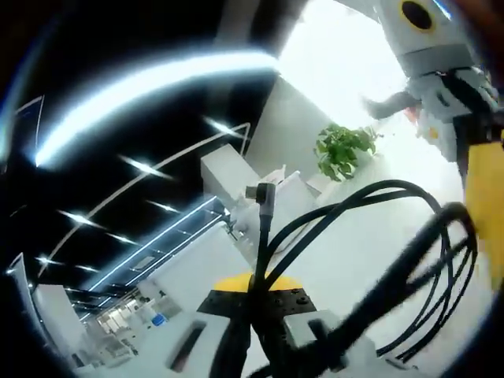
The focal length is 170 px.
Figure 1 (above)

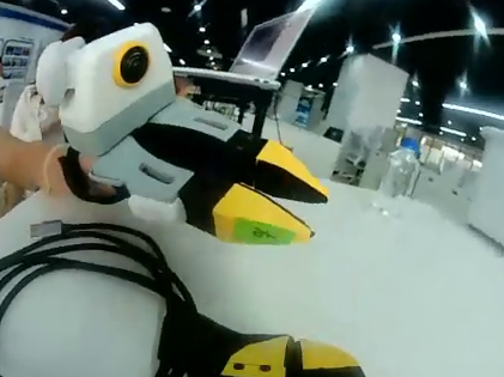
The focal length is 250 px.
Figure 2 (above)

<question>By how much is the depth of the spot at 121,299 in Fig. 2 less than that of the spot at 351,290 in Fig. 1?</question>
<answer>6cm</answer>
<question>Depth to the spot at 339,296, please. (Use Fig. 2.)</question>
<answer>approximately 17cm</answer>
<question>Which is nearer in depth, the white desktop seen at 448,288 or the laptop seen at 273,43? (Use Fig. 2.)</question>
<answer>the white desktop</answer>
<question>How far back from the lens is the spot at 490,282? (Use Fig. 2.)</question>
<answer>approximately 22cm</answer>
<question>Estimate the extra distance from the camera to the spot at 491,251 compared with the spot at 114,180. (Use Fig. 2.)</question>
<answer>approximately 20cm</answer>
